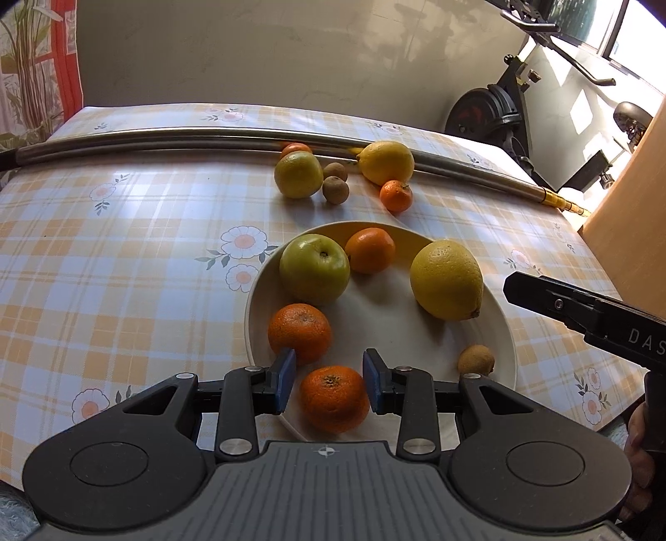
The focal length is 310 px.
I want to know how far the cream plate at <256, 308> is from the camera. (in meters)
Approximately 0.195 meters
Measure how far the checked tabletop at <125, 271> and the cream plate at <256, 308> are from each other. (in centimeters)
Approximately 12.4 centimeters
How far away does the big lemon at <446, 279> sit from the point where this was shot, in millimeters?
Approximately 212 millimeters
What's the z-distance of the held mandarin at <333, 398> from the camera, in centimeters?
Approximately 13.3 centimeters
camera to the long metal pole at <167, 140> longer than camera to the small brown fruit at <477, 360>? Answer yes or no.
Yes
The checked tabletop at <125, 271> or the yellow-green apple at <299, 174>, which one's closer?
The checked tabletop
